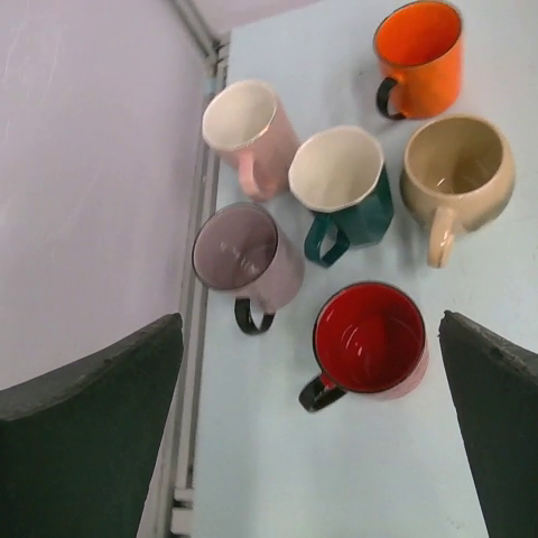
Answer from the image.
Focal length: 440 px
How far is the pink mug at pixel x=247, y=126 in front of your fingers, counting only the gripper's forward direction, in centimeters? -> 34.7
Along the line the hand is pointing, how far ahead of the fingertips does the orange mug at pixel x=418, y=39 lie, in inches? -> 16.7
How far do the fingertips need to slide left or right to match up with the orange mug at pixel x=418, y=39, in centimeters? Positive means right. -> 11.7
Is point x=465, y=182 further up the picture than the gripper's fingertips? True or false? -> true
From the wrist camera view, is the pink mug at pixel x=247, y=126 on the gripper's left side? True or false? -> true
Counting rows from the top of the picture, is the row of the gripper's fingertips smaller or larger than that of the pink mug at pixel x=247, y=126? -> larger
